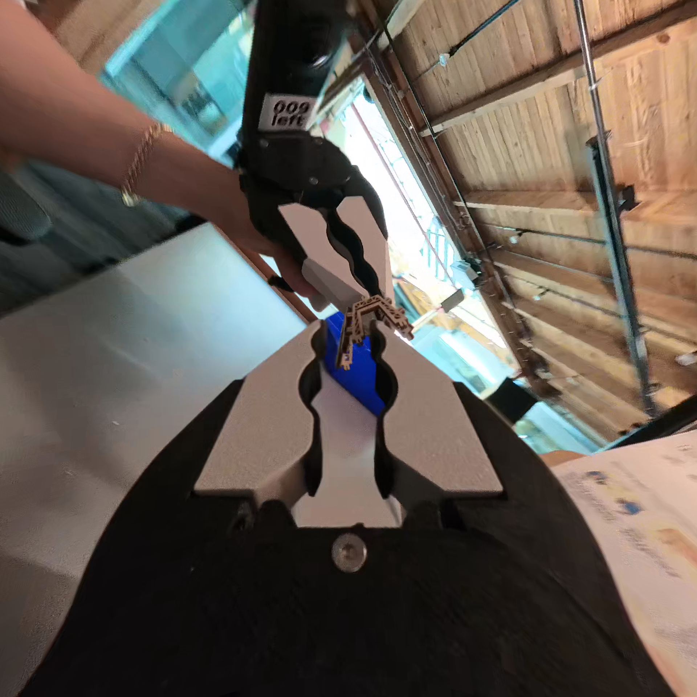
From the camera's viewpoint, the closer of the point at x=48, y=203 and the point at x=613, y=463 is the point at x=613, y=463.
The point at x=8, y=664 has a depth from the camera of 0.1 m.
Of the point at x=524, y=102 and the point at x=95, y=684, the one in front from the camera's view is the point at x=95, y=684.
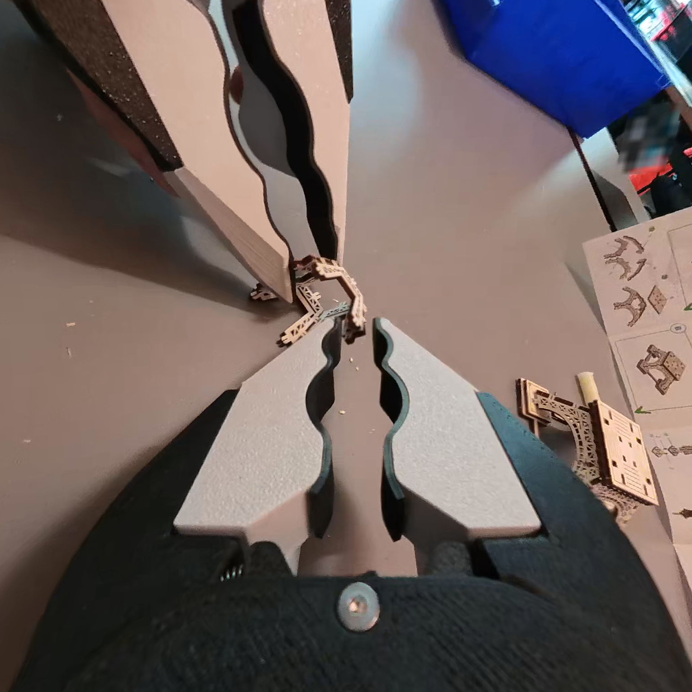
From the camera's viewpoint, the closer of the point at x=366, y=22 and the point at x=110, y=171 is the point at x=110, y=171.
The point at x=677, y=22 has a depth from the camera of 3.1 m.
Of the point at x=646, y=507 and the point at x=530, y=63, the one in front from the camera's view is the point at x=646, y=507.
